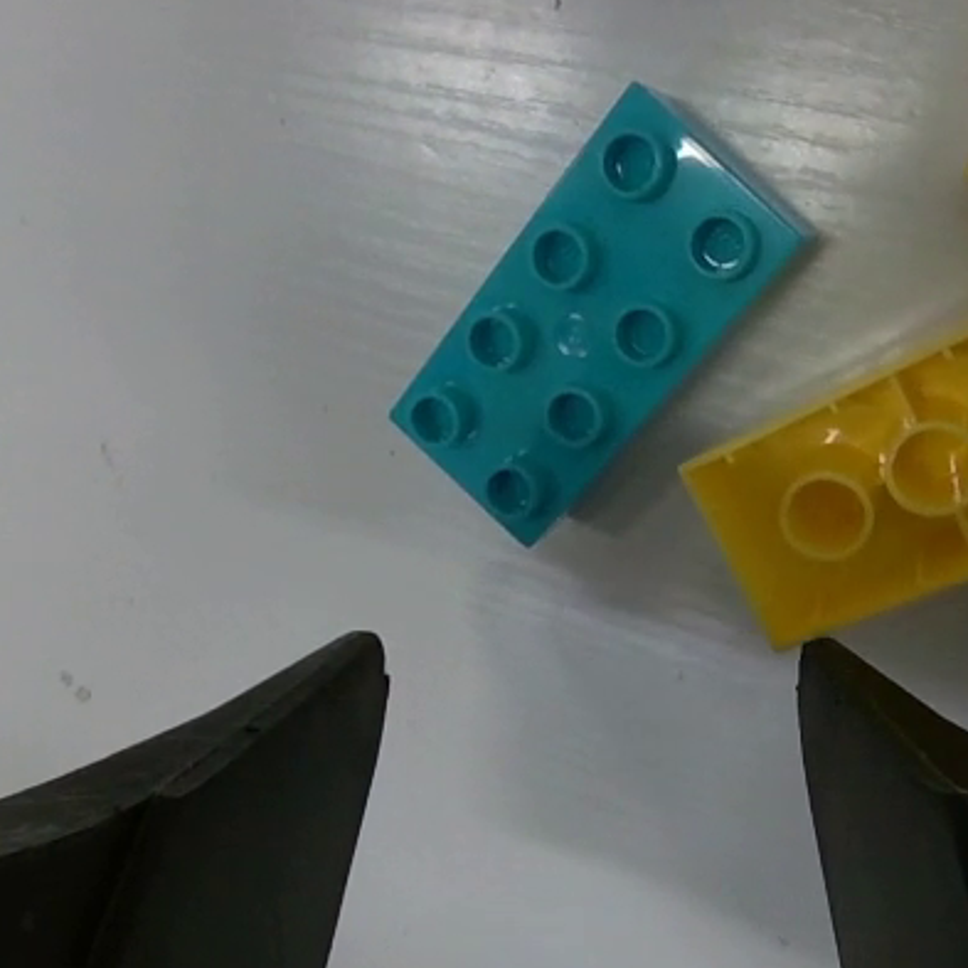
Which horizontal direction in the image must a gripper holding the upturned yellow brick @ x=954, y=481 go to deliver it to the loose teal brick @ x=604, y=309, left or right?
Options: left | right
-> left
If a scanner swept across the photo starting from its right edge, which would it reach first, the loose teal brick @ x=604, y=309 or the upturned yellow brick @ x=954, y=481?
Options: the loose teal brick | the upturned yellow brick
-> the upturned yellow brick
